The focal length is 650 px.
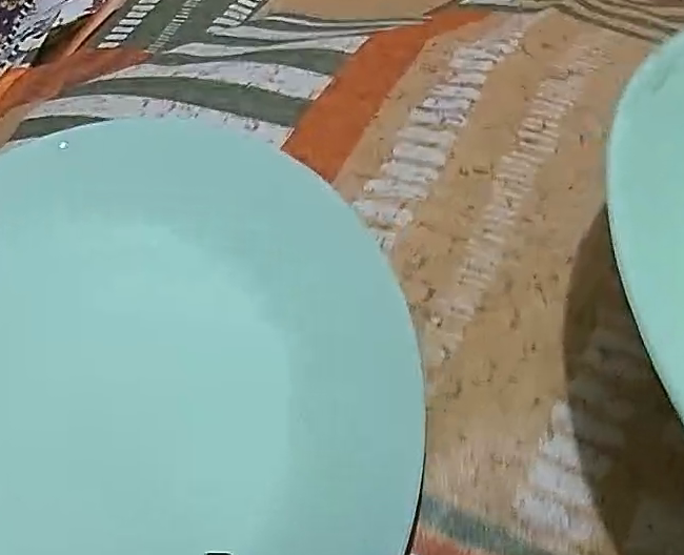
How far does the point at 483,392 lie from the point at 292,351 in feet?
0.14

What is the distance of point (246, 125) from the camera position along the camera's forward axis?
193 millimetres

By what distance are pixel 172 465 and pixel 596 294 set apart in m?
0.10

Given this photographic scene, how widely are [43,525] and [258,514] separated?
0.05 m

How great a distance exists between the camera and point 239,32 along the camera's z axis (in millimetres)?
260

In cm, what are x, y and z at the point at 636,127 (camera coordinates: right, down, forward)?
(5.3, -2.9, 10.8)

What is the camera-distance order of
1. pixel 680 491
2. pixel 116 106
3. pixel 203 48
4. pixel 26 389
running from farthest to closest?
1. pixel 203 48
2. pixel 116 106
3. pixel 26 389
4. pixel 680 491

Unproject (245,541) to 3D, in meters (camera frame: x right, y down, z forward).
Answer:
(-0.019, 0.051, 0.118)

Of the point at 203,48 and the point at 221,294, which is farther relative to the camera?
the point at 203,48

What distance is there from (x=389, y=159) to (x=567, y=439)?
8.8 cm

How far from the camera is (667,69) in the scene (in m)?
0.12

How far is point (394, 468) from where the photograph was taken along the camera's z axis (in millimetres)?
118

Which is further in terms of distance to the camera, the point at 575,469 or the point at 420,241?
the point at 420,241

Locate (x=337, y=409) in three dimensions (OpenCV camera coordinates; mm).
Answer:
(-1, 27, 130)

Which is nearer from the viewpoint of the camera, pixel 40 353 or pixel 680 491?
pixel 680 491

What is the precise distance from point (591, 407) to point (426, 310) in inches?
1.68

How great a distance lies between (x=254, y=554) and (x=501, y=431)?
2.20 inches

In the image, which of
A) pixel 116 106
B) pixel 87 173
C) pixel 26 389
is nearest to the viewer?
pixel 26 389

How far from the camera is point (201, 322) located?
0.492ft

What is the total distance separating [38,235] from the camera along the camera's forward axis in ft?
0.57

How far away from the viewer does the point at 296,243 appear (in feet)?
0.50

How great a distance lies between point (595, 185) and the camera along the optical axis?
158mm

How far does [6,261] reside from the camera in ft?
0.57
